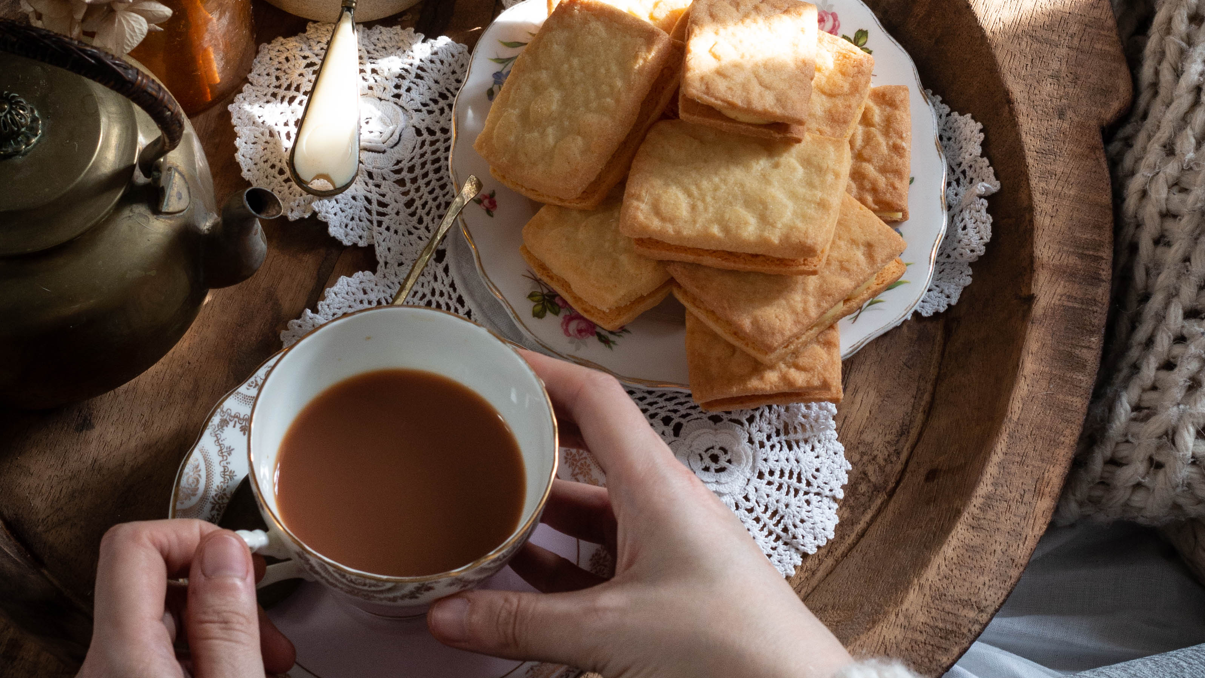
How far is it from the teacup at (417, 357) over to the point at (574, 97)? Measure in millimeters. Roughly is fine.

107

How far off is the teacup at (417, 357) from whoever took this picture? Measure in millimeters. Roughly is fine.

481

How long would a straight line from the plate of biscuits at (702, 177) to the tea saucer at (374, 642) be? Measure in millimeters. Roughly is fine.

178

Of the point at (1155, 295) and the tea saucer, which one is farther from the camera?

point at (1155, 295)

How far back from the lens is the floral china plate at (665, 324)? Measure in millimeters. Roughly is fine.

543

